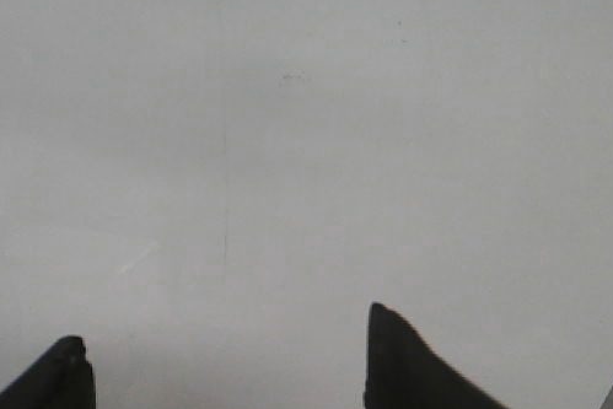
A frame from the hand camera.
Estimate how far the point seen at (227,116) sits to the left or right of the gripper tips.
0.2 cm left.
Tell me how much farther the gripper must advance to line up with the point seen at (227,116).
About 19.6 cm.
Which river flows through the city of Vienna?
The Danube
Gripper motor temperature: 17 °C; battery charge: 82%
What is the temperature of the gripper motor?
17 °C
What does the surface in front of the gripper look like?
It is a plain, pale grey surface with a few faint marks and scratches.
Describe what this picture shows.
Two dark gripper fingers reach in from the bottom edge over a mostly bare, light grey surface with a few small marks.
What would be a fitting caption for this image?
Dark gripper fingers over an empty grey surface.
